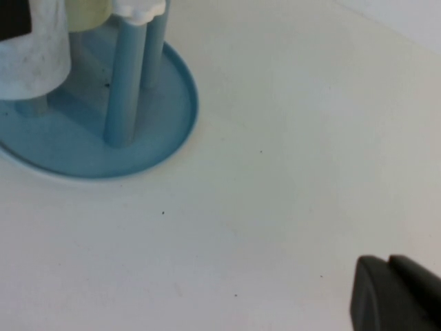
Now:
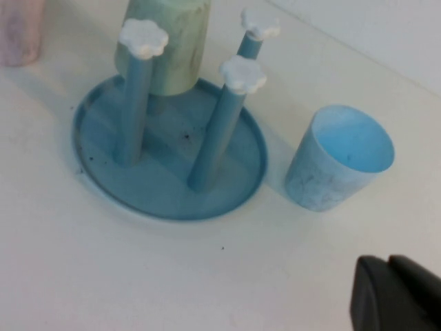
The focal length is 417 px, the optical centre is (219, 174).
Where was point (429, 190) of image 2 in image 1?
[375, 128]
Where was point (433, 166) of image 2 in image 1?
[379, 102]
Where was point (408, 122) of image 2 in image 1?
[352, 58]
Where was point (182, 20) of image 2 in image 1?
out of view
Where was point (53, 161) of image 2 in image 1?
out of view
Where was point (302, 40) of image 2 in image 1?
out of view
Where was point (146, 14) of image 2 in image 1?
out of view
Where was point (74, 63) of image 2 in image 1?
out of view
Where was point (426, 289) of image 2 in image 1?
on the gripper
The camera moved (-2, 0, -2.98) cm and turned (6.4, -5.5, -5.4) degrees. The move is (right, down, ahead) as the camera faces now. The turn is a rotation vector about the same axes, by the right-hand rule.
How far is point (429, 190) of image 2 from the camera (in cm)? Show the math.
In image 1: (375, 128)
Lens distortion: small
Without the rotation = (375, 128) rotated by (-6.4, 5.5, 5.4) degrees = (423, 191)
Shift in x = 423 − 429 = -6 px, too small to triangulate
Estimated depth ≈ 47.5 cm
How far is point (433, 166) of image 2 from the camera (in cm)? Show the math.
In image 1: (379, 102)
Lens distortion: small
Without the rotation = (379, 102) rotated by (-6.4, 5.5, 5.4) degrees = (429, 165)
Shift in x = 429 − 433 = -4 px, too small to triangulate
Estimated depth ≈ 50.3 cm
